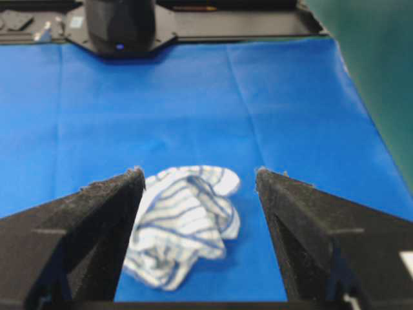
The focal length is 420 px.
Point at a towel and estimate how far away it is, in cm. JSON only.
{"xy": [184, 220], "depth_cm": 44.8}
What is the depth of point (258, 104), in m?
0.68
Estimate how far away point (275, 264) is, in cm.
47.0
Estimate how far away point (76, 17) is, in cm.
78.0
